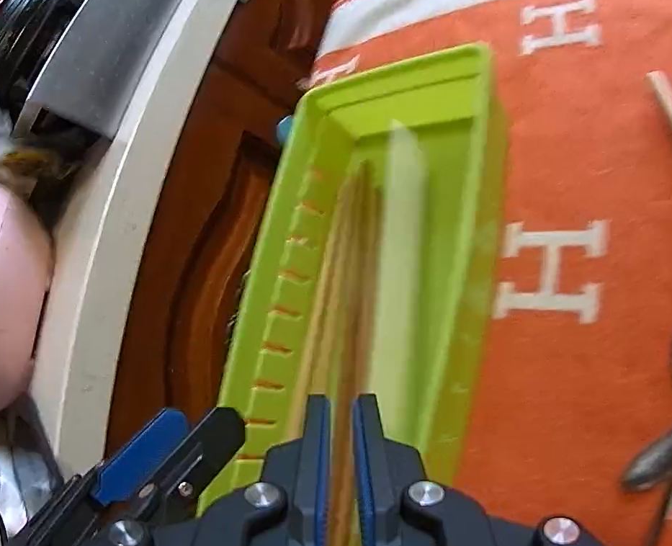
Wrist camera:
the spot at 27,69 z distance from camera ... 0.369 m
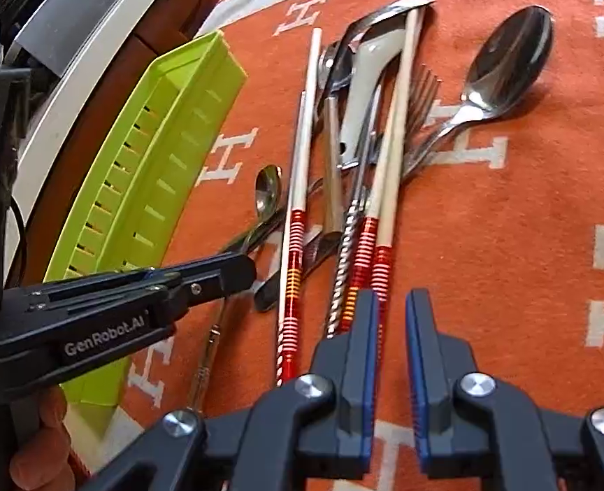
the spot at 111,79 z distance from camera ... 0.491 m
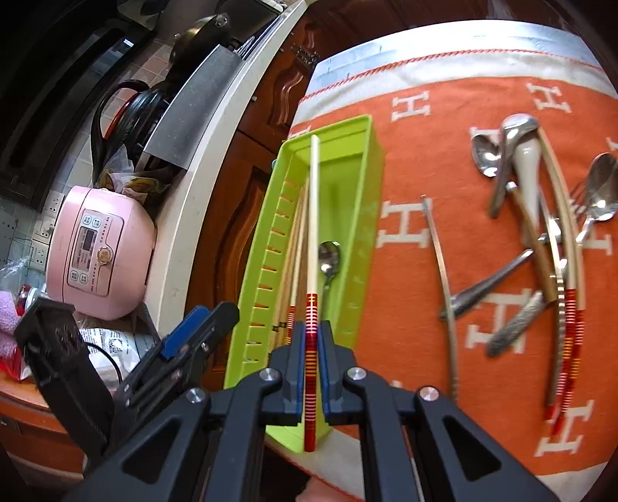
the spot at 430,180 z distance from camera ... 0.178 m
